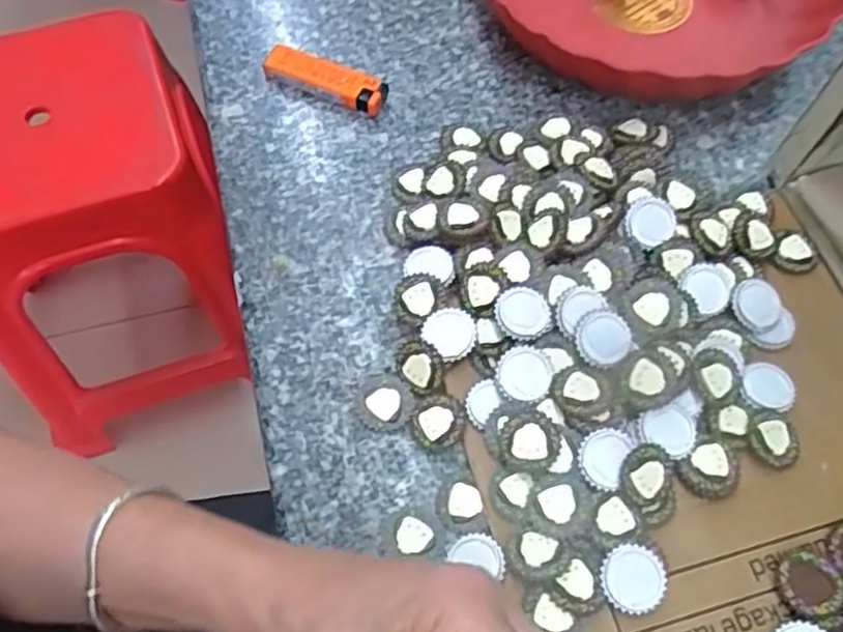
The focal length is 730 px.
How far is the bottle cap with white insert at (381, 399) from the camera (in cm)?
37.1
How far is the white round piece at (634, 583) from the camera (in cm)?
31.8
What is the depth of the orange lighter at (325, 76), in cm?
46.2
